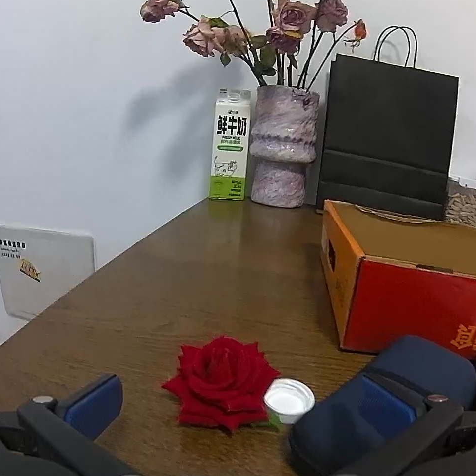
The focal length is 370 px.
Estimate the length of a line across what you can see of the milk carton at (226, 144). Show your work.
True size: about 7.2 cm
Opposite edges: (213, 143), (248, 146)
Size in pixels = sqrt((248 - 213)^2 + (146 - 143)^2) = 35 px
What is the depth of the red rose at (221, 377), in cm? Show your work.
True size: about 5.0 cm
Opposite edges: (211, 427), (230, 338)
Size in pixels = sqrt((230 - 211)^2 + (427 - 338)^2) = 91 px
Depth = focal length * true size / size in pixels = 370 * 5.0 / 91 = 20.3 cm
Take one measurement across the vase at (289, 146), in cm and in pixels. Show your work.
True size: about 13.0 cm
Opposite edges: (250, 144), (315, 148)
Size in pixels = sqrt((315 - 250)^2 + (148 - 144)^2) = 65 px
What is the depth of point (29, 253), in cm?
104.6
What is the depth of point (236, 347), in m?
0.199
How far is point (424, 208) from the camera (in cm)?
66.8
